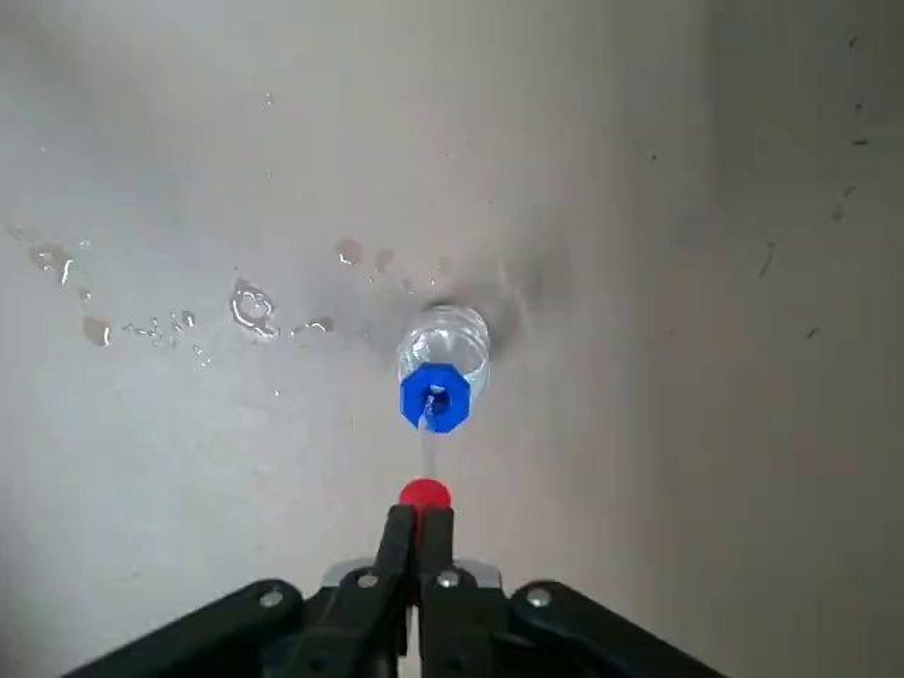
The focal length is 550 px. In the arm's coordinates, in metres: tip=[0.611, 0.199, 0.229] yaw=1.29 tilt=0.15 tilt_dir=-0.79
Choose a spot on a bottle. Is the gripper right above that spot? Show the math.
Bottle: pixel (444, 346)
Where the gripper would land: (454, 393)
Offset right in the picture ≈ -0.009 m
Offset up in the picture ≈ 0.015 m
Picture right, in the arm's axes = (cos(yaw), sin(yaw)) = (cos(1.29), sin(1.29)) = (0.277, 0.961)
Picture up, in the arm's axes = (-sin(yaw), cos(yaw)) = (-0.961, 0.277)
Move = offset right × picture right + offset up × picture up = -0.009 × (0.277, 0.961) + 0.015 × (-0.961, 0.277) = (-0.017, -0.004) m
New position = tip + move = (0.611, 0.199) + (-0.017, -0.004) = (0.594, 0.195) m
Distance to move = √((-0.017)² + (-0.004)²) = 0.017 m
Lined up (within 0.02 m)? 0.017 < 0.02, so yes
